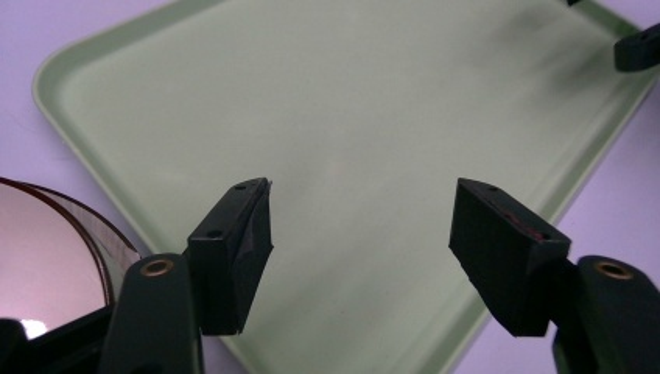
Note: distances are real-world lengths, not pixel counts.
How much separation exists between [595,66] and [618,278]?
287mm

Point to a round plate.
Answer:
(47, 240)

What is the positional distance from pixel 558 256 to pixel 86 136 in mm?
219

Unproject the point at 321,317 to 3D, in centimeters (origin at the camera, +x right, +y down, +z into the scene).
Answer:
(-0.4, 6.1, 16.0)

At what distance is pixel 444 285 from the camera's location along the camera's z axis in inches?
6.85

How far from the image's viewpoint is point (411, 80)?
23.5 centimetres

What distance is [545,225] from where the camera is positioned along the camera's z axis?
7.4cm

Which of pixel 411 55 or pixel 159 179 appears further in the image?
pixel 411 55

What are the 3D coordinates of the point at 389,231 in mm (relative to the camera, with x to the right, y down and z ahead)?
(32, 24, 183)

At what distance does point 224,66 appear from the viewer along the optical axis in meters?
0.218

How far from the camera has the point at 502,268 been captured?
0.078 m

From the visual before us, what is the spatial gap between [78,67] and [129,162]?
0.247ft

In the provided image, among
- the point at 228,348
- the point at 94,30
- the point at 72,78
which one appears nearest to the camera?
the point at 228,348

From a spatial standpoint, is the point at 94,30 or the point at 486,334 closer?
the point at 486,334

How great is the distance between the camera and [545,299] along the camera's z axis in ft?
0.235

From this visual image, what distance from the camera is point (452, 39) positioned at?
0.261 meters

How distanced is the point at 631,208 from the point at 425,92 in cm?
15.0

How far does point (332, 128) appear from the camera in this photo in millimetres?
208
